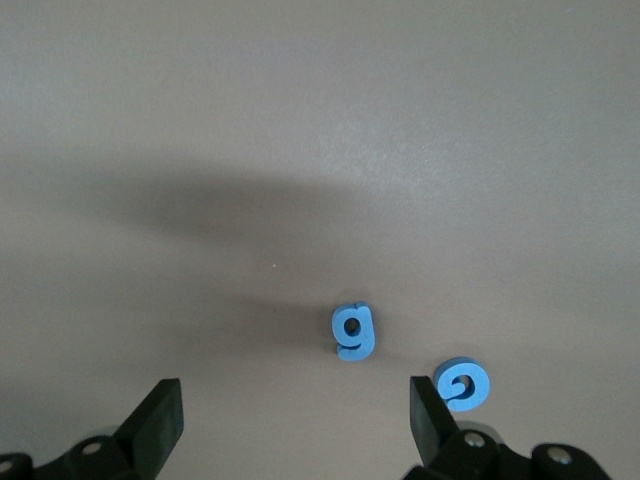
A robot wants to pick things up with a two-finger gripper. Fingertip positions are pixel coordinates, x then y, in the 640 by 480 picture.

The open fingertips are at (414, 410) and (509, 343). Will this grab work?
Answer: Yes

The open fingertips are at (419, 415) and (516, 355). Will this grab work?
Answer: Yes

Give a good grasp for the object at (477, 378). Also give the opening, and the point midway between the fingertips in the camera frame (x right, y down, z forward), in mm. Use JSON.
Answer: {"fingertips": [[430, 402], [497, 357]], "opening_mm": 49, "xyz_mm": [87, 85, 236]}

